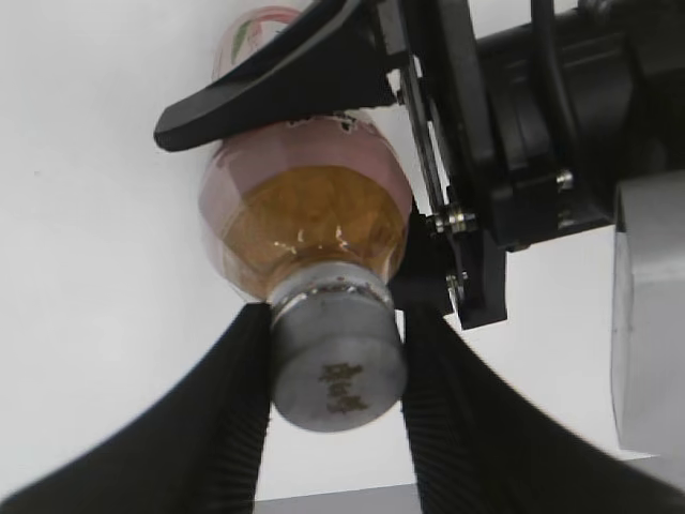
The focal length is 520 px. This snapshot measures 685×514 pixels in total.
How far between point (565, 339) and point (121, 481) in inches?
19.21

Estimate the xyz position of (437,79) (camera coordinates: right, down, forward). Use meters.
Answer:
(0.024, -0.042, 0.139)

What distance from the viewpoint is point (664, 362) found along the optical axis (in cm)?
9.7

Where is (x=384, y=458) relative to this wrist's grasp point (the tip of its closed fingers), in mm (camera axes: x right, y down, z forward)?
(40, 189, 391)

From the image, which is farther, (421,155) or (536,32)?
(421,155)

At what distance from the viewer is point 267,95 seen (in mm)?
134

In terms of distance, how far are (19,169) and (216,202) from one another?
0.204m

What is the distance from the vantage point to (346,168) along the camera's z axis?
0.133 meters

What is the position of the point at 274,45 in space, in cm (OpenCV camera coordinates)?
(-2.0, -5.5, 15.0)

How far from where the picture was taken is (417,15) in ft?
0.438

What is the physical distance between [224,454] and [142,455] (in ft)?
0.044

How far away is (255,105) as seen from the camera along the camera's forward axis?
0.445ft

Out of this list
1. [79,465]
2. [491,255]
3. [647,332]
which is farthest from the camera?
[491,255]

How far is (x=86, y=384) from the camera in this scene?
37.1 centimetres

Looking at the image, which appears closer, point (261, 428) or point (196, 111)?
point (261, 428)

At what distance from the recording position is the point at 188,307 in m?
0.359

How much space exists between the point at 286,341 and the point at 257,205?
0.128 feet

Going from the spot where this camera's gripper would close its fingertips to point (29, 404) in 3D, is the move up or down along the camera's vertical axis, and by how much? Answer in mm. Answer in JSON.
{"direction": "down", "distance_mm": 90}

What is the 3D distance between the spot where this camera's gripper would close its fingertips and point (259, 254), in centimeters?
3.0

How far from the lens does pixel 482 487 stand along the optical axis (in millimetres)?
65

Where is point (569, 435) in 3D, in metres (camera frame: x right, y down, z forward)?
(0.031, 0.027, 0.072)

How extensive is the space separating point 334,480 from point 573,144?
0.465m

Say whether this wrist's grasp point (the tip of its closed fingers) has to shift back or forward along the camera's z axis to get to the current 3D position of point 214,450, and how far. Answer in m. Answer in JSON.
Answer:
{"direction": "back", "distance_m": 0.050}

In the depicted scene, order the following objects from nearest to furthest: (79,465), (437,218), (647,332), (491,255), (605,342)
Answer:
(79,465)
(647,332)
(437,218)
(491,255)
(605,342)

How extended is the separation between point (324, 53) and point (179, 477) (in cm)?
9.7

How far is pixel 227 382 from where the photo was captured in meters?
0.086
